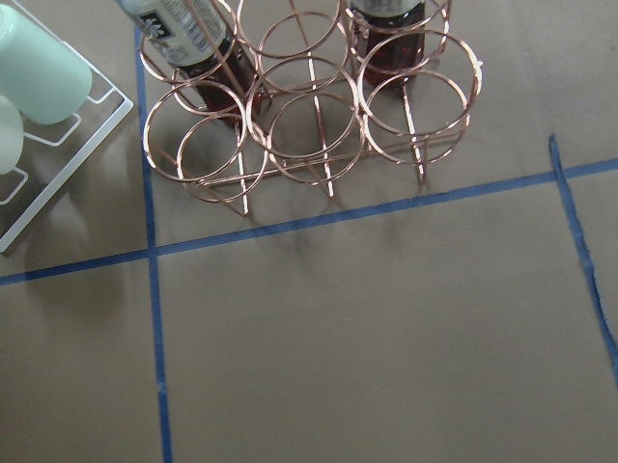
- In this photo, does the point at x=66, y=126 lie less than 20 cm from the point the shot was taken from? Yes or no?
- no
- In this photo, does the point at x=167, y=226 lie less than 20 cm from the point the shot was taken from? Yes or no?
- no
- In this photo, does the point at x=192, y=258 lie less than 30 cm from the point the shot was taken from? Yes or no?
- no
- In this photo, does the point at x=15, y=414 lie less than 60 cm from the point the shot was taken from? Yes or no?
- yes
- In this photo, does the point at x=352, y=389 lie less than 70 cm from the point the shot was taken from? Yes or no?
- yes
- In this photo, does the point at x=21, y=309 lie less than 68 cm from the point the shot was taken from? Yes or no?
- yes
